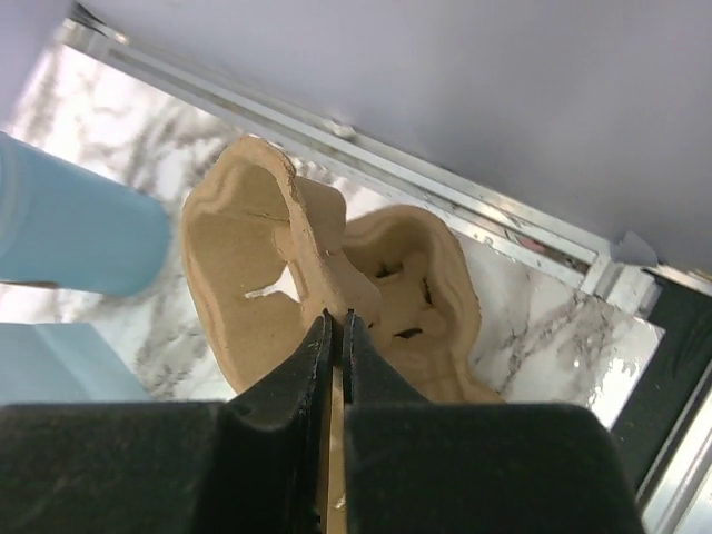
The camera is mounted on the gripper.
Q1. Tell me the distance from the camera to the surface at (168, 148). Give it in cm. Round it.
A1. about 44 centimeters

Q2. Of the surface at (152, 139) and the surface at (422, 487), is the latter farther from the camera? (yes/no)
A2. no

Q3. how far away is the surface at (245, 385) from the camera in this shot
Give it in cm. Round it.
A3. about 19 centimeters

